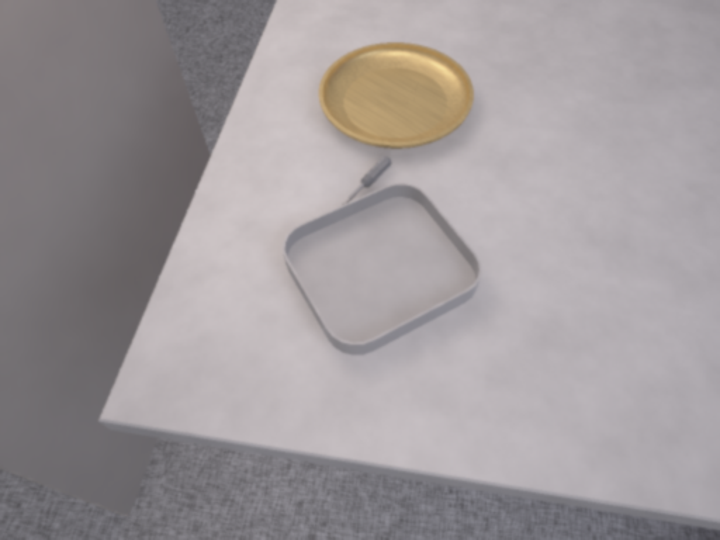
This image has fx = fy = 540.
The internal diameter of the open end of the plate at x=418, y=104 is 176 mm.
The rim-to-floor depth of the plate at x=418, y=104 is 17 mm.
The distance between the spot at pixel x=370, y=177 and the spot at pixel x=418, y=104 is 140 mm.
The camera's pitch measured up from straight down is 33°.
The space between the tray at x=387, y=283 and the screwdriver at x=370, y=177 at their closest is 10 mm.
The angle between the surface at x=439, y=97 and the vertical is 89°.
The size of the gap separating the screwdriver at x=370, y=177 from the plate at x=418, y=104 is 10 mm.
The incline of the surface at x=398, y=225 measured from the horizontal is 0°.
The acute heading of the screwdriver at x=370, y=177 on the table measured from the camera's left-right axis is 53°.
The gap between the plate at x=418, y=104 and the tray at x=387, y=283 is 58 mm.
